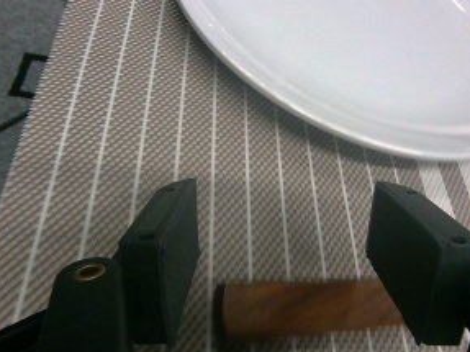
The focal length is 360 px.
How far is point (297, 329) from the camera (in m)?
0.098
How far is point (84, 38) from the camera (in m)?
0.142
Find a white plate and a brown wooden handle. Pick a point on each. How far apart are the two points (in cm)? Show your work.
White plate: at (398, 74), depth ≈ 17.7 cm
Brown wooden handle: at (307, 305), depth ≈ 10.0 cm
Gap across the image ≈ 10.8 cm
Depth gap = 17.7 − 10.0 = 7.7 cm
Total distance = √(gap across the image² + depth gap²) = √(10.8² + 7.7²) = 13.3 cm
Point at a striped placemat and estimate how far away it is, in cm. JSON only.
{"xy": [153, 148], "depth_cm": 12.6}
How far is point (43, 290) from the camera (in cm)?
9.7
